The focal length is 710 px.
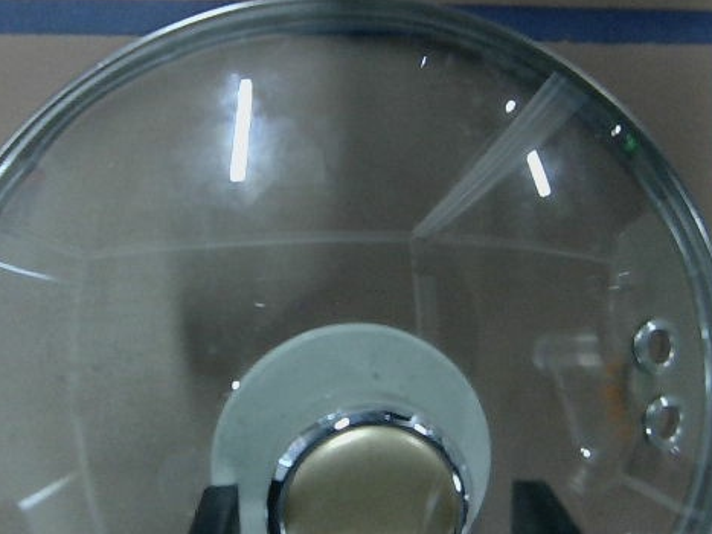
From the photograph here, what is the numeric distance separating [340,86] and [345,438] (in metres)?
0.104

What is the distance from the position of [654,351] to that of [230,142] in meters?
0.143

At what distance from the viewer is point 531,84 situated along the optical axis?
208 mm

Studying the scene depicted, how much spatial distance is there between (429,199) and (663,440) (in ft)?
0.349

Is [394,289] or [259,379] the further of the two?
[394,289]

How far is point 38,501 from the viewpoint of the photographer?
0.663 ft

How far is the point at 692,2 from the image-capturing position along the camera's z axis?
0.701ft

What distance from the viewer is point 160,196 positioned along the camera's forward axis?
0.652 feet

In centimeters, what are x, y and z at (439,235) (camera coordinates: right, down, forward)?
(2.5, -0.9, 21.0)

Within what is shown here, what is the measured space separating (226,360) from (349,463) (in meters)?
0.071

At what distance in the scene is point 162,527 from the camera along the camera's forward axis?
0.687ft

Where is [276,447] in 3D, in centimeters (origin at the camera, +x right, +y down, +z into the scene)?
(-1.7, 3.9, 15.3)

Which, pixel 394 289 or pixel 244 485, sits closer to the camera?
pixel 244 485

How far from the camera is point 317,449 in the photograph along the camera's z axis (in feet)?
0.477

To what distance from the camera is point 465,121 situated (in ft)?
0.680

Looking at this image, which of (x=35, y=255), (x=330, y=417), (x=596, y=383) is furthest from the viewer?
(x=596, y=383)

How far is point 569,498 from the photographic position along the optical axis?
0.224 meters

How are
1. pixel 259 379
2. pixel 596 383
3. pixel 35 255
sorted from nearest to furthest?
pixel 259 379 → pixel 35 255 → pixel 596 383

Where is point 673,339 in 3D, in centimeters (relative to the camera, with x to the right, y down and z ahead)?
(9.7, 2.2, 22.2)

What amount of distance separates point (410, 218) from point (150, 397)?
93 millimetres

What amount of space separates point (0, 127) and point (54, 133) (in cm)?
1.5

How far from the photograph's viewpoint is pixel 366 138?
0.205 metres

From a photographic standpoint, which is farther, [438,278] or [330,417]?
[438,278]
